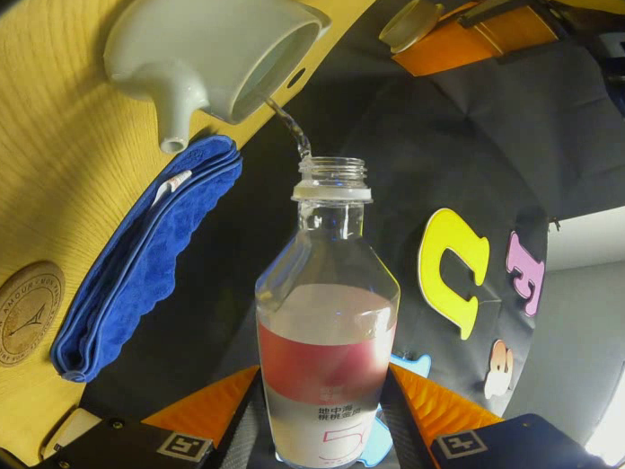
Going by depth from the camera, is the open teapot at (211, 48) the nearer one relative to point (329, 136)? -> yes
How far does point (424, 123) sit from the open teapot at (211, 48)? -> 25.2 inches
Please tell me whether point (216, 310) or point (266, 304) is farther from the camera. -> point (216, 310)
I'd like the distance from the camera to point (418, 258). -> 24.5 inches
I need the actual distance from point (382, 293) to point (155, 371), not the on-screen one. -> 17.4 inches
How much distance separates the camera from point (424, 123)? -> 23.4 inches
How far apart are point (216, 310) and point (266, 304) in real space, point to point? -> 15.0 inches
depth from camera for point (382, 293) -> 3.8 inches
